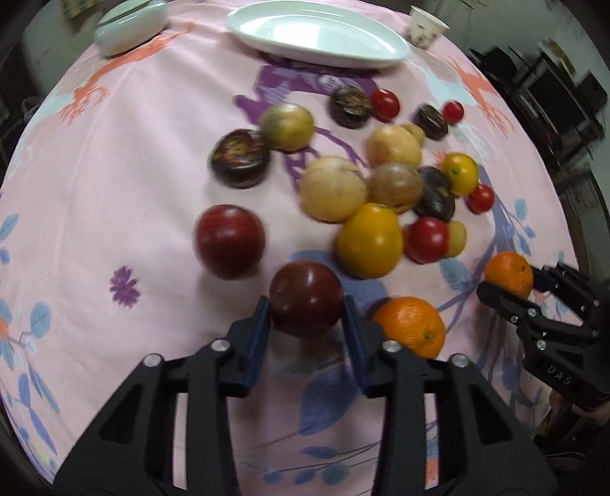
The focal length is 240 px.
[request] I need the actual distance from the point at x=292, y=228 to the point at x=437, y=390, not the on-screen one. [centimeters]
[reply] Around 12.0 cm.
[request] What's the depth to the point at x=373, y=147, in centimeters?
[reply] Around 16.0 cm.
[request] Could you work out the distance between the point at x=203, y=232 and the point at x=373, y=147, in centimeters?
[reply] Around 13.2 cm.
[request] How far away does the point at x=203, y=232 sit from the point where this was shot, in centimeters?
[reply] Around 10.4 cm.
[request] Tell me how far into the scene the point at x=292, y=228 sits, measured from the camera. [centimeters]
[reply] Around 14.8 cm.
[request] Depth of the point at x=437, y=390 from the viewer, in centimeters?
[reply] Around 6.3 cm.
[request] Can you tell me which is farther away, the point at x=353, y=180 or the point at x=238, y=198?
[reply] The point at x=238, y=198.
